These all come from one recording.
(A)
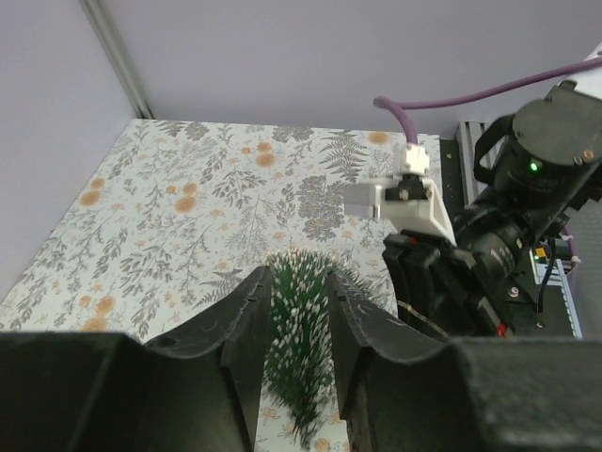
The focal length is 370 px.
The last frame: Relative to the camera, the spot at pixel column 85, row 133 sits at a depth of 73 centimeters.
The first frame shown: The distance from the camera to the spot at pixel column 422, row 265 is 25 centimeters.
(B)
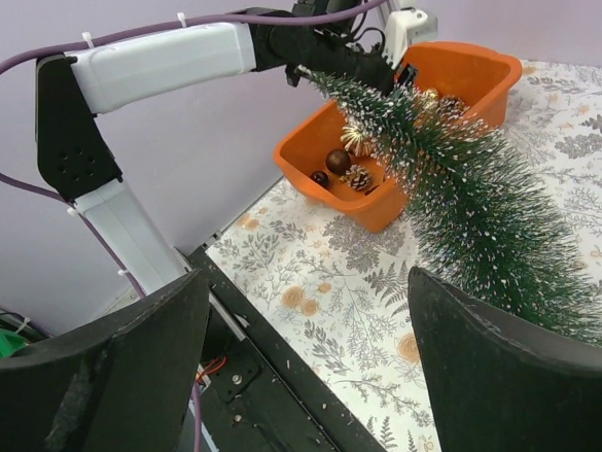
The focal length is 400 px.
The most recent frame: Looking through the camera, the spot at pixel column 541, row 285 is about 27 centimeters away.
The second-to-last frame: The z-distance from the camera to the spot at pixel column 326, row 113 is 81 centimeters.
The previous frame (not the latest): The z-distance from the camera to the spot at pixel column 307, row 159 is 74 centimeters.
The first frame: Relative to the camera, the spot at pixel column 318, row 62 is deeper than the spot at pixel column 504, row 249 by 45 centimeters.
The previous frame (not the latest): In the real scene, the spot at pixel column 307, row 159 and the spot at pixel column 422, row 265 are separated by 52 centimeters, point to point.
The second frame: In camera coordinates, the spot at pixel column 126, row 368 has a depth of 8 centimeters.
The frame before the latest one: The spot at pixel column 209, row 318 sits 9 centimeters from the camera.
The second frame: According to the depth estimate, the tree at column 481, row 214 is 25 centimeters from the camera.
